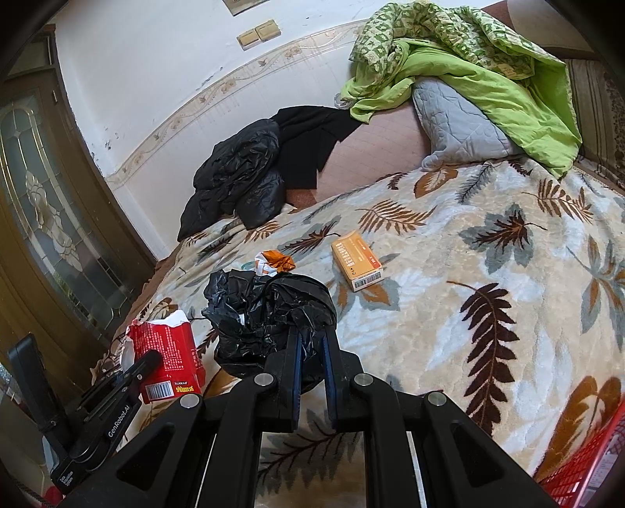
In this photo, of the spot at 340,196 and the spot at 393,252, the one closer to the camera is the spot at 393,252.
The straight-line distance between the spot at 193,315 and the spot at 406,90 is 81.2 cm.
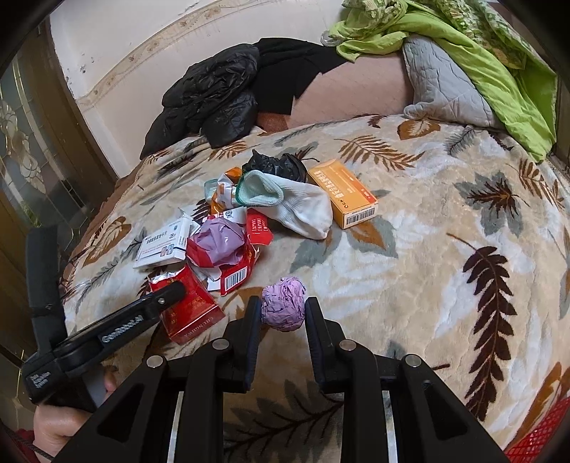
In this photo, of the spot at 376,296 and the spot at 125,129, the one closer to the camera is the spot at 376,296.
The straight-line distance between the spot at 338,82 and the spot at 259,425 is 70.3 cm.
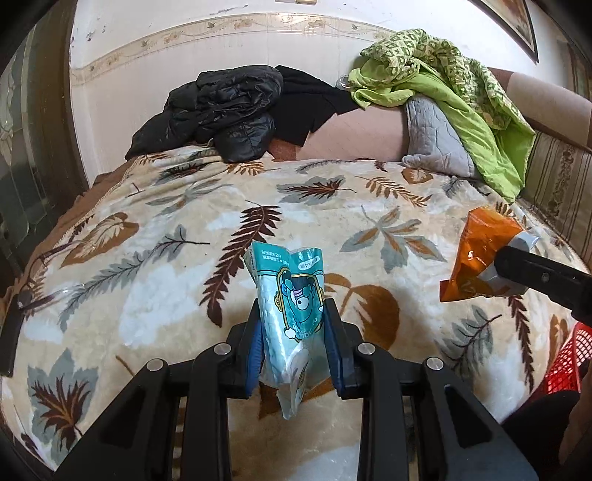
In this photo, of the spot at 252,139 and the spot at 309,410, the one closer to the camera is the spot at 309,410.
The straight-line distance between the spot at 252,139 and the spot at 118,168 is 43.5 cm.
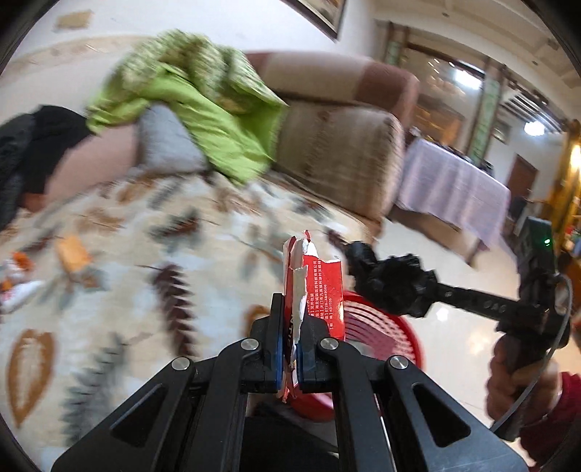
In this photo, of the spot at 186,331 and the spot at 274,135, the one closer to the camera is the spot at 186,331.
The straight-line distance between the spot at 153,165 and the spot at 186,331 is 54.8 cm.
